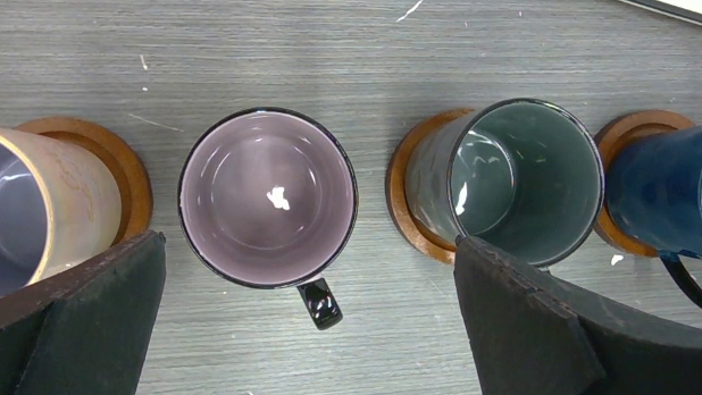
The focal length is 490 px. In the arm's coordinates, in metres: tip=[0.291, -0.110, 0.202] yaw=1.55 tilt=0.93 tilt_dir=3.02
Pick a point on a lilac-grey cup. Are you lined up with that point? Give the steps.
Lilac-grey cup: at (268, 185)
Going straight down, the gripper lands at: (274, 222)
Gap right in the picture ≈ -0.005 m
Gap up in the picture ≈ 0.025 m
Picture right, in the arm's axes = (cos(yaw), sin(yaw)) = (cos(1.55), sin(1.55)) = (0.021, 1.000)
Picture up, in the arm's axes = (-sin(yaw), cos(yaw)) = (-1.000, 0.021)
Move = gap right × picture right + gap up × picture up = -0.005 × (0.021, 1.000) + 0.025 × (-1.000, 0.021) = (-0.025, -0.004) m
Target = tip + move = (0.291, -0.110) + (-0.025, -0.004) = (0.266, -0.114) m
Distance to move = √((-0.025)² + (-0.004)²) = 0.025 m
Lined up (within 0.02 m)? 0.025 ≥ 0.02, so no
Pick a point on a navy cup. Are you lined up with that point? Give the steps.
Navy cup: at (696, 203)
Going straight down, the gripper lands at: (274, 222)
Gap right in the picture ≈ 0.236 m
Gap up in the picture ≈ 0.012 m
Picture right, in the arm's axes = (cos(yaw), sin(yaw)) = (cos(1.55), sin(1.55)) = (0.021, 1.000)
Picture up, in the arm's axes = (-sin(yaw), cos(yaw)) = (-1.000, 0.021)
Move = gap right × picture right + gap up × picture up = 0.236 × (0.021, 1.000) + 0.012 × (-1.000, 0.021) = (-0.007, 0.236) m
Target = tip + move = (0.291, -0.110) + (-0.007, 0.236) = (0.284, 0.126) m
Distance to move = √((-0.007)² + 0.236²) = 0.236 m
Lined up (within 0.02 m)? 0.236 ≥ 0.02, so no
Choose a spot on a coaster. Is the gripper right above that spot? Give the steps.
Coaster: at (649, 123)
Going straight down, the gripper lands at: (274, 222)
Gap right in the picture ≈ 0.275 m
Gap up in the picture ≈ 0.073 m
Picture right, in the arm's axes = (cos(yaw), sin(yaw)) = (cos(1.55), sin(1.55)) = (0.021, 1.000)
Picture up, in the arm's axes = (-sin(yaw), cos(yaw)) = (-1.000, 0.021)
Move = gap right × picture right + gap up × picture up = 0.275 × (0.021, 1.000) + 0.073 × (-1.000, 0.021) = (-0.067, 0.277) m
Target = tip + move = (0.291, -0.110) + (-0.067, 0.277) = (0.224, 0.167) m
Distance to move = √((-0.067)² + 0.277²) = 0.285 m
Lined up (within 0.02 m)? 0.285 ≥ 0.02, so no
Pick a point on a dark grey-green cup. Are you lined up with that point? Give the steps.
Dark grey-green cup: at (506, 174)
Going straight down, the gripper lands at: (274, 222)
Gap right in the picture ≈ 0.162 m
Gap up in the picture ≈ 0.033 m
Picture right, in the arm's axes = (cos(yaw), sin(yaw)) = (cos(1.55), sin(1.55)) = (0.021, 1.000)
Picture up, in the arm's axes = (-sin(yaw), cos(yaw)) = (-1.000, 0.021)
Move = gap right × picture right + gap up × picture up = 0.162 × (0.021, 1.000) + 0.033 × (-1.000, 0.021) = (-0.030, 0.163) m
Target = tip + move = (0.291, -0.110) + (-0.030, 0.163) = (0.261, 0.053) m
Distance to move = √((-0.030)² + 0.163²) = 0.166 m
Lined up (within 0.02 m)? 0.166 ≥ 0.02, so no
